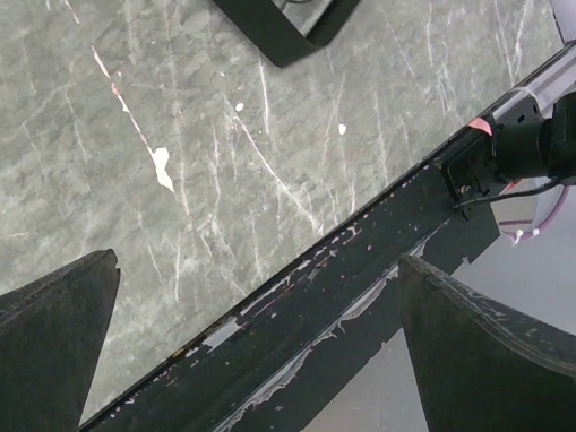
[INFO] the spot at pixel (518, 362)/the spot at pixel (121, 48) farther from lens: spot at pixel (121, 48)
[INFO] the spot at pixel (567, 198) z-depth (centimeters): 65.8
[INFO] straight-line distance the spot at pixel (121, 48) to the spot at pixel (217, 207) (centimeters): 13.6
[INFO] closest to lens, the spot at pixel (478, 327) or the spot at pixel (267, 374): spot at pixel (478, 327)
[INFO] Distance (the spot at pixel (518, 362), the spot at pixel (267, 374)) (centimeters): 34.1
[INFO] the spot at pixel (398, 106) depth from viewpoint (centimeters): 49.4
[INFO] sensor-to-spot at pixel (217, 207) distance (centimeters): 38.1
